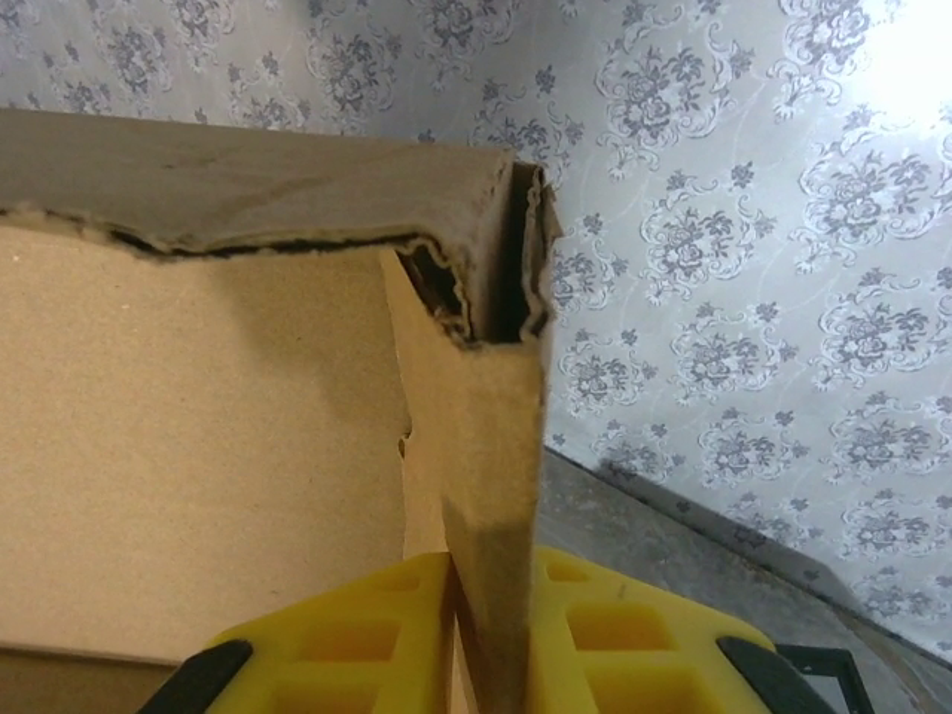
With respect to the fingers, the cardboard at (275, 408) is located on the left.
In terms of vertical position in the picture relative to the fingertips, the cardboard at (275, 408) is further up.
